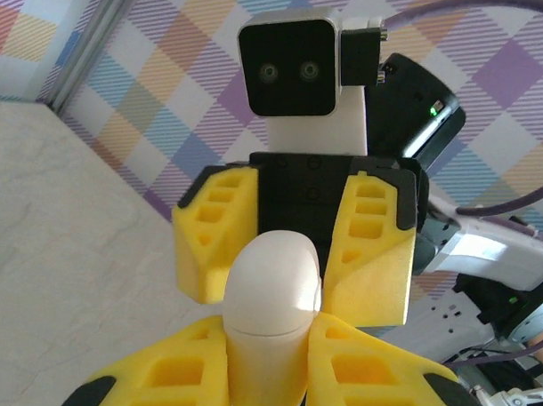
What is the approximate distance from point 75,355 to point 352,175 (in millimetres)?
410

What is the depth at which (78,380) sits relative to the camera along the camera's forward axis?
37.9 centimetres

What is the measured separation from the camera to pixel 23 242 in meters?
0.460

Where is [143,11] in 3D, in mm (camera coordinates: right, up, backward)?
(-274, 412, -740)

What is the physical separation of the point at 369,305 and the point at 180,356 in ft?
0.188

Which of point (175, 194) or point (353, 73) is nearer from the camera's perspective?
point (353, 73)

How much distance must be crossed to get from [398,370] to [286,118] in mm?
131

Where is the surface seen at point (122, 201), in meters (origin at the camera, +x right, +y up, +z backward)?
(-0.297, 0.004, -0.689)

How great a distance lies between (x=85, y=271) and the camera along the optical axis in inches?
19.57

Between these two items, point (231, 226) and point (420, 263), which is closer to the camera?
point (231, 226)

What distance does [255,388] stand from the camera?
77 mm

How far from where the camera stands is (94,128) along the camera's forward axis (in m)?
0.823

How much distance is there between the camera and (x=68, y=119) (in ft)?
2.724

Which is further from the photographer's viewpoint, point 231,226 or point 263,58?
point 263,58

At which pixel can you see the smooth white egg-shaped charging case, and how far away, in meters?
(271, 293), 0.074 meters

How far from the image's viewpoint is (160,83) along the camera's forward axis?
2.524 feet

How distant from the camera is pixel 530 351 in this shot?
427 mm

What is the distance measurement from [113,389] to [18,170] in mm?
634
